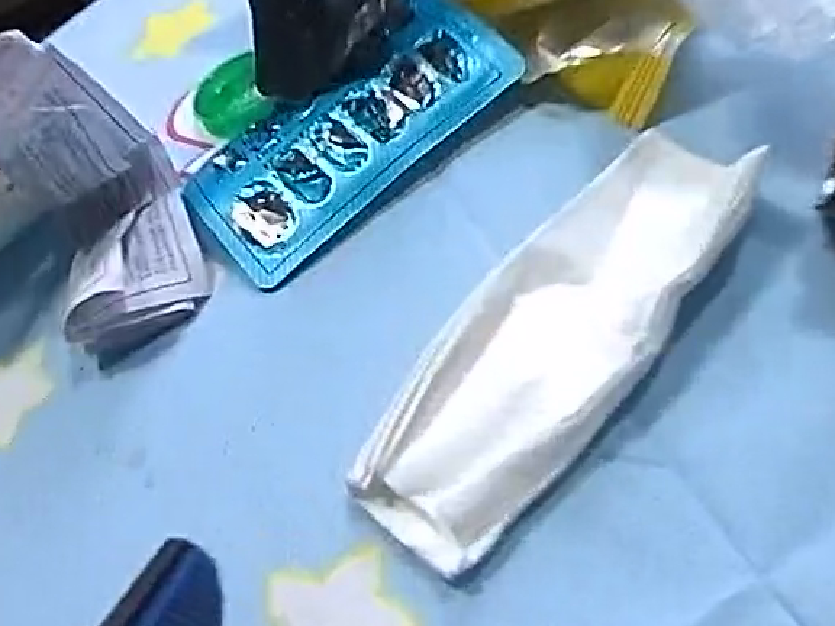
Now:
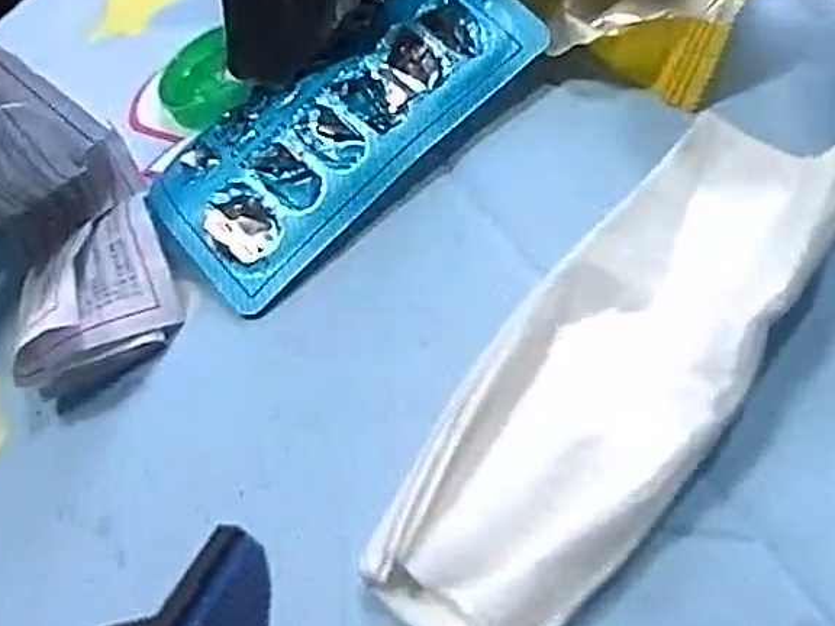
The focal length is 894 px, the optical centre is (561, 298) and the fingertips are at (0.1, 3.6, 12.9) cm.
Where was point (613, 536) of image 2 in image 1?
[549, 455]
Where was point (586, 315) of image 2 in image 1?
[539, 287]
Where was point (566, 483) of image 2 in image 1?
[514, 415]
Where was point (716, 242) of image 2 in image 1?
[648, 231]
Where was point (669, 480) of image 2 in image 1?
[594, 411]
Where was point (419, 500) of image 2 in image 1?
[396, 428]
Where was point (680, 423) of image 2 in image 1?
[604, 368]
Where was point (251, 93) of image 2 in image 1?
[274, 108]
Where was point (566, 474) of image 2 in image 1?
[514, 408]
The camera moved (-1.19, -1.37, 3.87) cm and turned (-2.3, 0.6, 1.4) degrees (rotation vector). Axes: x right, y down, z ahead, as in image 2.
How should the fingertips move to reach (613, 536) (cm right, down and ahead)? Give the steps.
Match in image 1: (549, 455)
Lens distortion: small
With the camera's turn undone = (549, 455) rotated by (2.3, -0.6, -1.4) degrees = (543, 419)
Disparity in y = 419 - 536 = -117 px
Pixels from centre = 419 - 298 = 121 px
Depth = (focal length * move down - pixels from centre * move ahead) / disparity = (894 * (-1.37) - 121 * 3.87) / (-117) = (-1224.78 - 468.27) / (-117) = -1693.05 / (-117) = 14.5 cm
Right of the camera = (x - centre x) * depth / focal length = (613 - 561) * 14.5 / 894 = 0.8 cm
Down from the camera = (y - centre y) * depth / focal length = (536 - 298) * 14.5 / 894 = 3.9 cm
From the fingertips = (right, down, depth) - fingertips = (0.8, 3.9, 14.5) - (0.1, 3.6, 12.9) = (0.7, 0.3, 1.6) cm
Between the fingers? maybe
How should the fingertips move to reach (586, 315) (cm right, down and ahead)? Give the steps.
Match in image 1: (539, 287)
Lens distortion: small
With the camera's turn undone = (539, 287) rotated by (2.3, -0.6, -1.4) degrees = (529, 252)
Disparity in y = 252 - 315 = -63 px
Pixels from centre = 252 - 298 = -46 px
Depth = (focal length * move down - pixels from centre * move ahead) / disparity = (894 * (-1.37) - (-46) * 3.87) / (-63) = (-1224.78 - (-178.02)) / (-63) = -1046.76 / (-63) = 16.6 cm
Right of the camera = (x - centre x) * depth / focal length = (586 - 561) * 16.6 / 894 = 0.5 cm
Down from the camera = (y - centre y) * depth / focal length = (315 - 298) * 16.6 / 894 = 0.3 cm
From the fingertips = (right, down, depth) - fingertips = (0.5, 0.3, 16.6) - (0.1, 3.6, 12.9) = (0.4, -3.3, 3.7) cm
Between the fingers? no
